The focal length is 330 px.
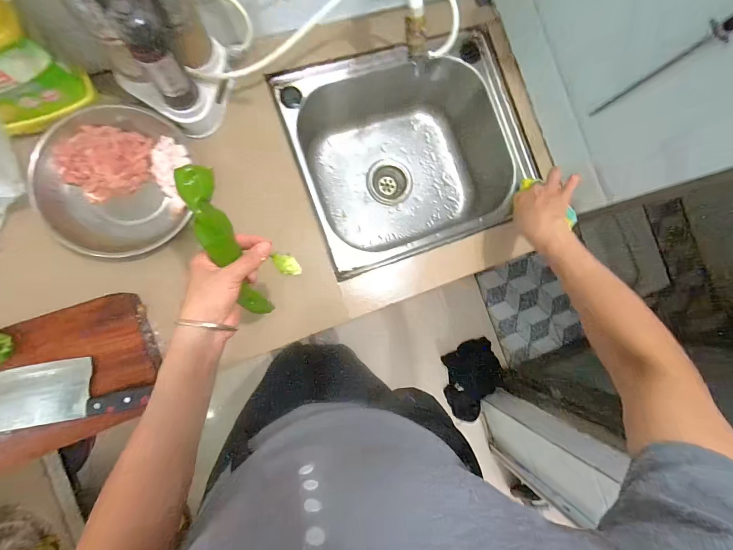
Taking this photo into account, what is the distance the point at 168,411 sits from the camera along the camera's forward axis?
313 mm

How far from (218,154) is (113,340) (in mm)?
388

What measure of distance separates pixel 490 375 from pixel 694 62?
1242 millimetres

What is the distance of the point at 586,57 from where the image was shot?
0.488 meters

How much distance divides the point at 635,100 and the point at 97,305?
0.806 m

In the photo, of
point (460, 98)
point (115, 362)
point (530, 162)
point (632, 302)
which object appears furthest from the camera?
point (460, 98)

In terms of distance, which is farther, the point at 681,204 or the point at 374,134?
the point at 374,134

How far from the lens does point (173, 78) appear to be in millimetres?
426

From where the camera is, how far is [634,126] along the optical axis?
0.463 meters

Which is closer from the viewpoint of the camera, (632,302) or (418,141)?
(632,302)

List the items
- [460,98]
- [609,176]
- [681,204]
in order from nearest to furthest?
[681,204]
[609,176]
[460,98]

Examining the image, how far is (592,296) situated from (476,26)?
0.541 metres

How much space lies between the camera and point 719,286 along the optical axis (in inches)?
14.92

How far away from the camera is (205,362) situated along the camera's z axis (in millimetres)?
334

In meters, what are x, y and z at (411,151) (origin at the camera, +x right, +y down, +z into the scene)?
(0.106, -0.294, 0.778)

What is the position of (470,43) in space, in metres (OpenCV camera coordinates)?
(0.198, -0.440, 0.621)

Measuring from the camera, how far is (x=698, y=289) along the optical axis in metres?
0.409

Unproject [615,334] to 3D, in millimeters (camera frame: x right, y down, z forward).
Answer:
(280, 67, 368)

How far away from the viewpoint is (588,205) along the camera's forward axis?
57.8 centimetres

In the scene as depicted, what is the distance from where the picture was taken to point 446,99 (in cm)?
72.8

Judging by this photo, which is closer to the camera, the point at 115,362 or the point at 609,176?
the point at 115,362

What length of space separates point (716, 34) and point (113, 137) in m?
0.762

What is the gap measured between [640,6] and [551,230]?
0.286 m
